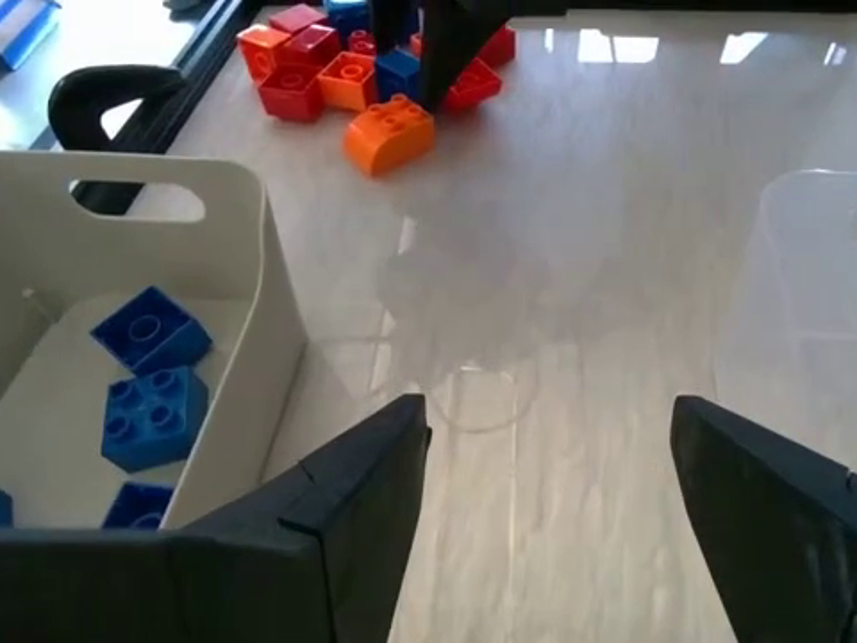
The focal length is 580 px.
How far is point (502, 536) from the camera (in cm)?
21.2
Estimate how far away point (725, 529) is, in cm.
8.5
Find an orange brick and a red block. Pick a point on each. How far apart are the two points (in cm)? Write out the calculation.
Orange brick: at (388, 141), depth ≈ 32.4 cm
Red block: at (288, 90), depth ≈ 35.4 cm
Difference in the image plane ≈ 7.9 cm
Depth difference = 35.4 - 32.4 = 3.0 cm
Distance = sqrt(difference in the image plane^2 + depth difference^2) = sqrt(7.9^2 + 3.0^2) = 8.5 cm
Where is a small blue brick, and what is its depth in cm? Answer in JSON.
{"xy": [158, 402], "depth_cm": 22.0}
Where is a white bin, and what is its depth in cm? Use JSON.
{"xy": [9, 374], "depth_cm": 25.1}
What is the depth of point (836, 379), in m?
0.247
